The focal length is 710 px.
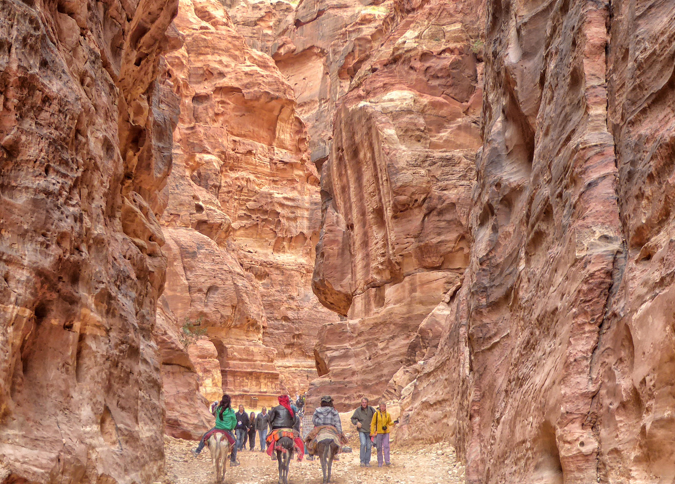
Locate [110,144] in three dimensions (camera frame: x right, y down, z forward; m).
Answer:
(-4.38, -1.88, 13.59)

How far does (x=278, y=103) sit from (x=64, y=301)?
174 ft

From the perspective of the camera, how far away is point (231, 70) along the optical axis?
6040cm

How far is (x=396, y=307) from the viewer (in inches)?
1096

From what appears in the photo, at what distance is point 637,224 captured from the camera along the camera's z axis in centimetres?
632

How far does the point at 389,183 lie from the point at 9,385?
21148 mm

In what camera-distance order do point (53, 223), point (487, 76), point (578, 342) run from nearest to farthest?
point (578, 342) < point (53, 223) < point (487, 76)

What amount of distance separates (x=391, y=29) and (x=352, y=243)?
509 inches

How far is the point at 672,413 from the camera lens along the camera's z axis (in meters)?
4.86

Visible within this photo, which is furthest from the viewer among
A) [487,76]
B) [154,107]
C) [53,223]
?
[154,107]

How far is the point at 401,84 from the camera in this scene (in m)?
31.6

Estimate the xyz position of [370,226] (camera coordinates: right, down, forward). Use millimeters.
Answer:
(1441, -681, 30650)

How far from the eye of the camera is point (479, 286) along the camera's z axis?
11848 mm

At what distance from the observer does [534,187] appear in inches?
383

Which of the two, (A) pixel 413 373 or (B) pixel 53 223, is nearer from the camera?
(B) pixel 53 223

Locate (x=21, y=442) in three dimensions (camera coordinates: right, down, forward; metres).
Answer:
(-4.14, 2.63, 9.15)

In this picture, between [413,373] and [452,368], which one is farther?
[413,373]

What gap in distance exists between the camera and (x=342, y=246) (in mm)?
32634

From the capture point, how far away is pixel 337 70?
6758cm

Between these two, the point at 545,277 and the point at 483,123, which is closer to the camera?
the point at 545,277

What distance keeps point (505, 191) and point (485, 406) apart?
140 inches

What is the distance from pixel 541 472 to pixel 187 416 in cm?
1770

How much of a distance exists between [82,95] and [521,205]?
7.42 metres
